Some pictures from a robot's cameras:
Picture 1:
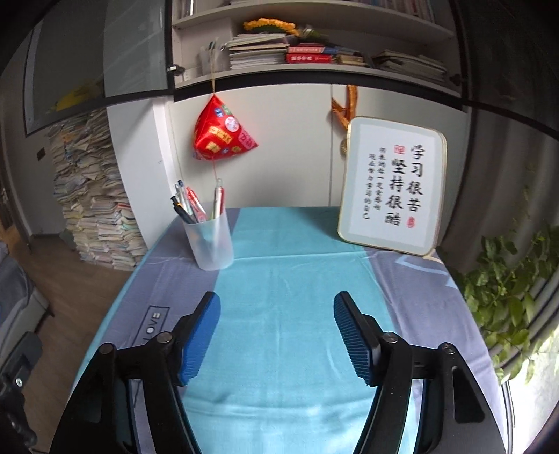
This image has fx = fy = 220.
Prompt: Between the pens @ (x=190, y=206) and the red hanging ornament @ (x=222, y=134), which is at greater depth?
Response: the red hanging ornament

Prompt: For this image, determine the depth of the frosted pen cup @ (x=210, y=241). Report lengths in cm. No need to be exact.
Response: 32cm

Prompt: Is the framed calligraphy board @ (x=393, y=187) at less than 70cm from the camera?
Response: yes

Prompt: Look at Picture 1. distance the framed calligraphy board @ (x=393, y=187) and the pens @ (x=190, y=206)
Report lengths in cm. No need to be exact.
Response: 34cm

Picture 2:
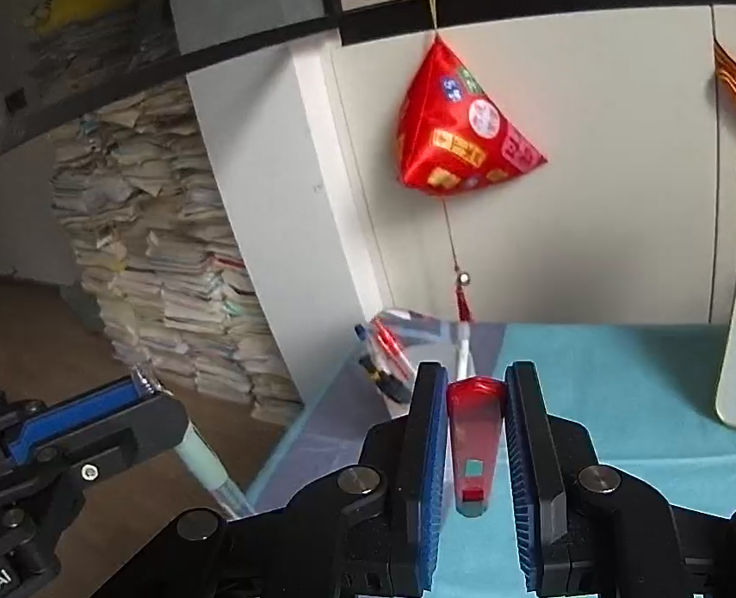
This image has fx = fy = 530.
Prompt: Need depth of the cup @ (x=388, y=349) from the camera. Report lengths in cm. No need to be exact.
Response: 38cm

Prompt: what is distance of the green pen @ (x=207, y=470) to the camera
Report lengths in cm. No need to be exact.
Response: 19cm

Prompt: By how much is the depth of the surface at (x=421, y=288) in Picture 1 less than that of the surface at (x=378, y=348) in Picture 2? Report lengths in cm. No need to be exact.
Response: 9cm

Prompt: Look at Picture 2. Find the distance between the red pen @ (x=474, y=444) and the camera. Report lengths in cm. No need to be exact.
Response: 12cm

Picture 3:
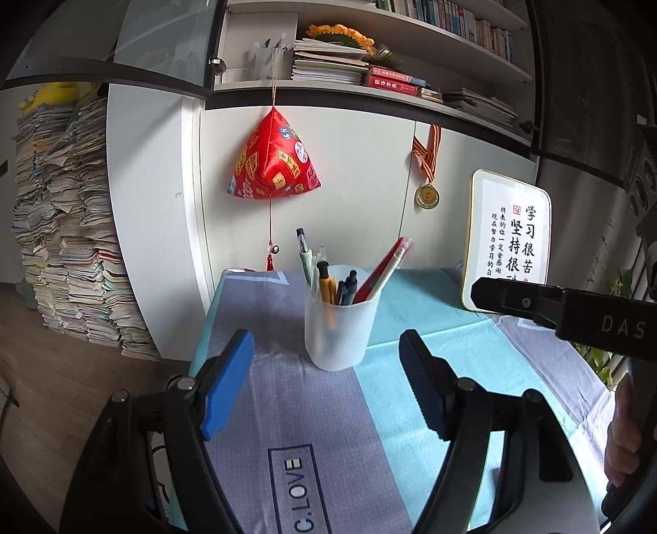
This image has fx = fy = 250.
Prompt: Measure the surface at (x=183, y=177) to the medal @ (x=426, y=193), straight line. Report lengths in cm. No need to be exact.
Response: 59cm

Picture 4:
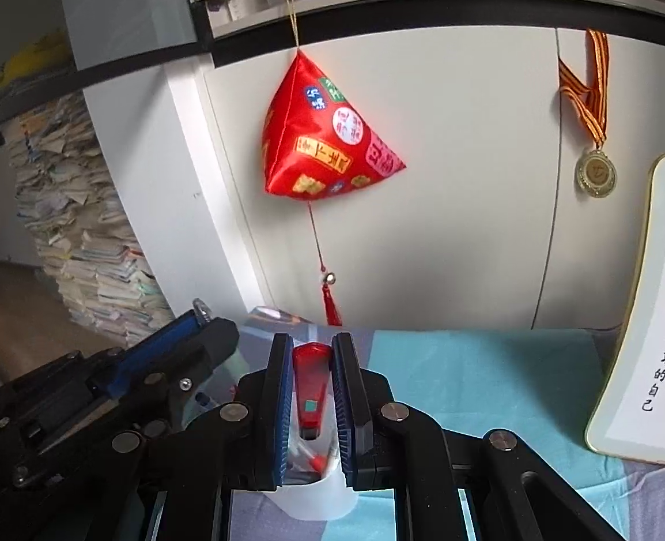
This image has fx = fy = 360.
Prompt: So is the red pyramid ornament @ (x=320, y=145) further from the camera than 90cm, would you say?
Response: no

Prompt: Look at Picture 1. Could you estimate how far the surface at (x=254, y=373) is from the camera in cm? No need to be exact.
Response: 20cm

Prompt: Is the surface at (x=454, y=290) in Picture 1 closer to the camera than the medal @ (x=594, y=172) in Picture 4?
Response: yes

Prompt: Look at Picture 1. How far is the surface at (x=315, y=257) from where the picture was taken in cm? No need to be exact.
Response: 36cm

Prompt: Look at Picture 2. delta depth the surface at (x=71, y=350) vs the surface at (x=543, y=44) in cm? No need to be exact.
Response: 136cm

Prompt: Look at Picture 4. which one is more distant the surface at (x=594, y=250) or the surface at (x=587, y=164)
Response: the surface at (x=594, y=250)

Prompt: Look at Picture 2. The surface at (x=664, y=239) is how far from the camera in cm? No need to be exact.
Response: 63cm

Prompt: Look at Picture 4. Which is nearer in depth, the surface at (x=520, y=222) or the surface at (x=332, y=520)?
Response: the surface at (x=332, y=520)

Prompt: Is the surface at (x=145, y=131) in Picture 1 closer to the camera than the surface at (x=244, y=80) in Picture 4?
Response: no

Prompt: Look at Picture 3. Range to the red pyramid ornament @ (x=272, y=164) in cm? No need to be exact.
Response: 39cm

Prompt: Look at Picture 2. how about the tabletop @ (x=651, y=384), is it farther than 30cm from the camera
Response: yes

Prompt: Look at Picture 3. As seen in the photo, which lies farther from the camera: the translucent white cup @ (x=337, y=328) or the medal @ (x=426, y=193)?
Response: the medal

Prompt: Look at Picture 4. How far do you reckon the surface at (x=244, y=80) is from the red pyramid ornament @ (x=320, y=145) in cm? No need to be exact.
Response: 21cm

